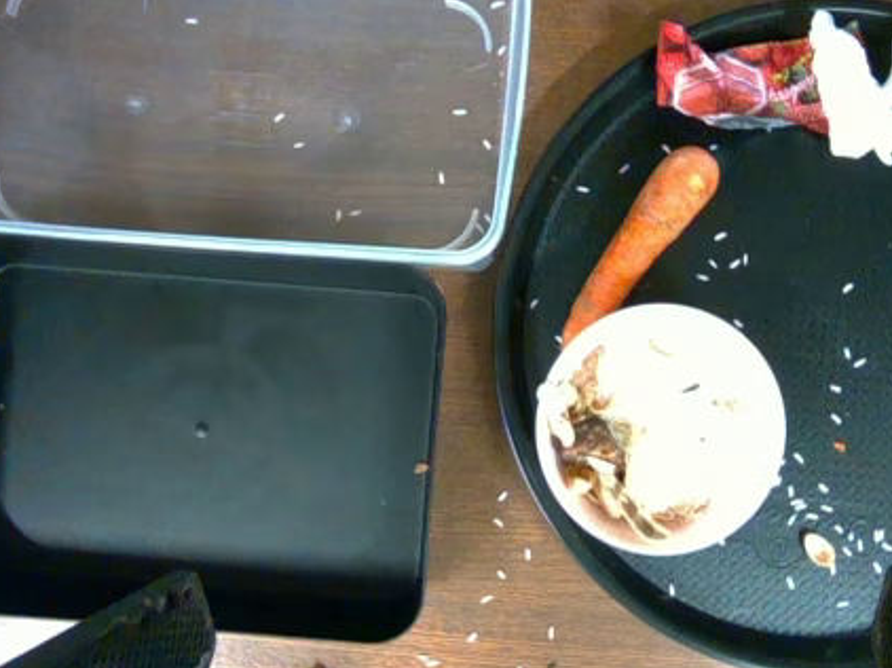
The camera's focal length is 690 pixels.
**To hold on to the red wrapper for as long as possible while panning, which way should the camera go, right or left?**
right

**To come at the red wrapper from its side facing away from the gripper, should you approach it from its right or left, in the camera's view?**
right

